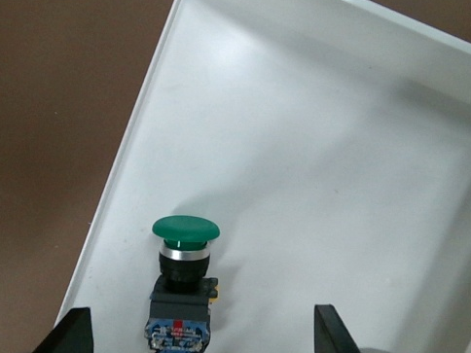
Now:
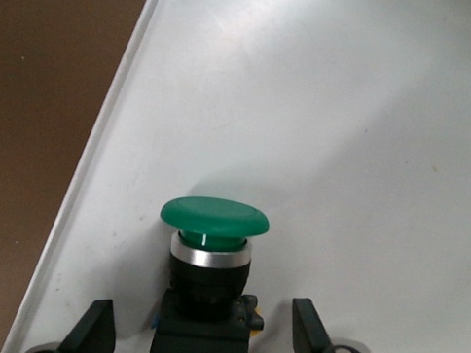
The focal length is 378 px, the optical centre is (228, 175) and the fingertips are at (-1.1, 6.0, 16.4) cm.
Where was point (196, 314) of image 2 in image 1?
[176, 289]
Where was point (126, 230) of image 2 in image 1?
[132, 238]
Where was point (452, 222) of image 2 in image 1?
[350, 226]
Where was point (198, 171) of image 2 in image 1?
[177, 198]
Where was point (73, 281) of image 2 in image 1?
[100, 271]
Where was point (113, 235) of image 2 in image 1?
[124, 241]
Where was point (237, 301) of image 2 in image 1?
[204, 282]
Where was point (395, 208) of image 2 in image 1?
[310, 218]
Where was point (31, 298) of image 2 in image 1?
[74, 283]
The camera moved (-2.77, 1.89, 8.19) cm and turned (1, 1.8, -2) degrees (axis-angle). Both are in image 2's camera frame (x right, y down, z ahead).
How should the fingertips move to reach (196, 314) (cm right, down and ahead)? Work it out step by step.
Match in image 1: (176, 289)
Lens distortion: small
Corrected for the turn = (176, 289) rotated by (-1, -1.8, 2) degrees = (159, 295)
Disparity in x = 159 − 196 = -37 px
Pixels from centre = 159 − 228 = -69 px
Depth = (focal length × move right − pixels from centre × move ahead) / disparity = (378 × (-2.77) − (-69) × 8.19) / (-37) = (-1047.06 − (-565.11)) / (-37) = -481.95 / (-37) = 13.0 cm
Right of the camera = (x − centre x) × depth / focal length = (196 − 228) × 13.0 / 378 = -1.1 cm
Down from the camera = (y − centre y) × depth / focal length = (314 − 175) × 13.0 / 378 = 4.8 cm
From the fingertips = (right, down, depth) − fingertips = (-1.1, 4.8, 13.0) − (-1.1, 6.0, 16.4) = (0.0, -1.2, -3.4) cm
Is that point where the fingertips would close? maybe
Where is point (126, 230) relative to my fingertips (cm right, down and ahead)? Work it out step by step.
Match in image 1: (132, 238)
Lens distortion: small, but the shift is too small to rely on once the turn is undone
Depth ≈ 15.8 cm
Right of the camera = (x − centre x) × depth / focal length = (126 − 228) × 15.8 / 378 = -4.3 cm
Down from the camera = (y − centre y) × depth / focal length = (230 − 175) × 15.8 / 378 = 2.3 cm
From the fingertips = (right, down, depth) − fingertips = (-4.3, 2.3, 15.8) − (-1.1, 6.0, 16.4) = (-3.2, -3.7, -0.6) cm
Is that point where the fingertips would close? no
